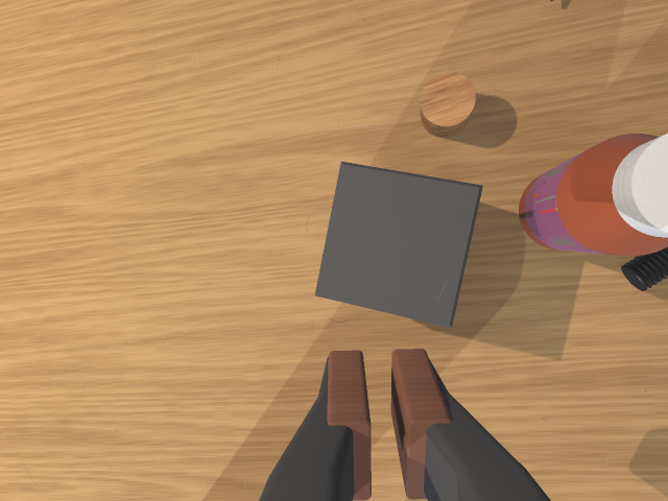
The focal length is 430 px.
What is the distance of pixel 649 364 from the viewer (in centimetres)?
22.4

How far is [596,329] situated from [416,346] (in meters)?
0.094

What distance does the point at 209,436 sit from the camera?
27.7cm

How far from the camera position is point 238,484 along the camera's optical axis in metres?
0.273

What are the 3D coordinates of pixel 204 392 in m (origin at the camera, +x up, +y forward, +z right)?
(-0.091, 0.277, -0.083)

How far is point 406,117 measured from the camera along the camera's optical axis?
0.246m

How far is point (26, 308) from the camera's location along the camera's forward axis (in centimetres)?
30.3

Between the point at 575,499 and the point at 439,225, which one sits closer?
the point at 439,225

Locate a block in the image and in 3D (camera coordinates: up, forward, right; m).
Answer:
(398, 242), at (0.003, 0.188, 0.028)

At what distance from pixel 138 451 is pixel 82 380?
61 mm

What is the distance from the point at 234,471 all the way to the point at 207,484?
0.85 inches

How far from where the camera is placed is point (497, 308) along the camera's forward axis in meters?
0.239

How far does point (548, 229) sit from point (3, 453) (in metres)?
0.384

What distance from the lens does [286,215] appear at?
0.262 m

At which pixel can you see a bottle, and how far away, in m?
(602,199), 0.140 m

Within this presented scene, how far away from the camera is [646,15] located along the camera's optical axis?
0.220 meters

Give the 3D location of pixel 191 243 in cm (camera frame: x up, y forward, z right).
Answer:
(0.4, 27.6, -9.1)

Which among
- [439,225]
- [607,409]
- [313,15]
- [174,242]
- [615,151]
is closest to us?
[615,151]

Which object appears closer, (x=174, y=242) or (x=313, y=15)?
(x=313, y=15)

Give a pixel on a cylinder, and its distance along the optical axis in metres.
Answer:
(447, 103), 0.217 metres
